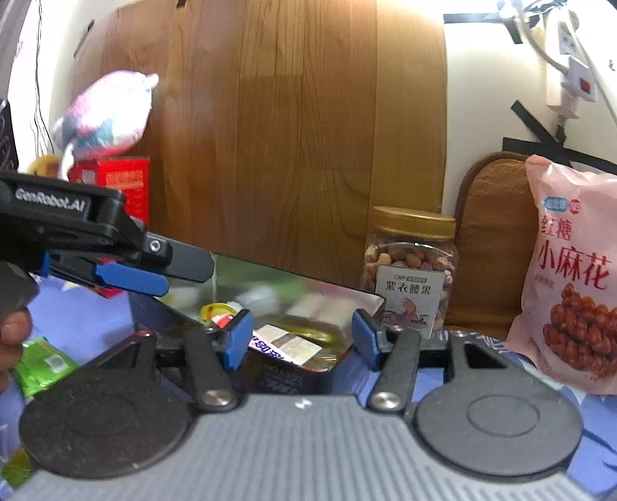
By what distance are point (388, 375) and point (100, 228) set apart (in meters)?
0.105

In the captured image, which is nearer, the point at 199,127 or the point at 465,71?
the point at 465,71

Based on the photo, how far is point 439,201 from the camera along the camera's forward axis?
317 millimetres

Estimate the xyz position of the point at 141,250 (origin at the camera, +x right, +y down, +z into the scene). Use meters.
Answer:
(-0.071, 0.002, 0.113)

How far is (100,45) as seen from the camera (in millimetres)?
387

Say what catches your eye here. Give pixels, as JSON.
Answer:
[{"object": "green packet", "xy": [39, 364]}]

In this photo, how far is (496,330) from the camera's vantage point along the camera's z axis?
300mm

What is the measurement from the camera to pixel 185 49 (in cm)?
34.7

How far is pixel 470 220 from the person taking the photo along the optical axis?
299mm

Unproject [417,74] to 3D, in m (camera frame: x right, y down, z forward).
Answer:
(0.138, -0.205, 0.276)

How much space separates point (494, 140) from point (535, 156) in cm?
5.9

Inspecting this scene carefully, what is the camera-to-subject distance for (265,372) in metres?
0.154

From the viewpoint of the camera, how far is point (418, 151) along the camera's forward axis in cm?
30.6

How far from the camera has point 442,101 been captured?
0.280m

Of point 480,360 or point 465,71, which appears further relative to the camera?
point 465,71

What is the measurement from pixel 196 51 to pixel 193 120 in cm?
11.5

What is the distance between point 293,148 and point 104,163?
0.258 m

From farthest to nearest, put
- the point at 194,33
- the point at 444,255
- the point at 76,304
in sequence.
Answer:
the point at 194,33, the point at 76,304, the point at 444,255
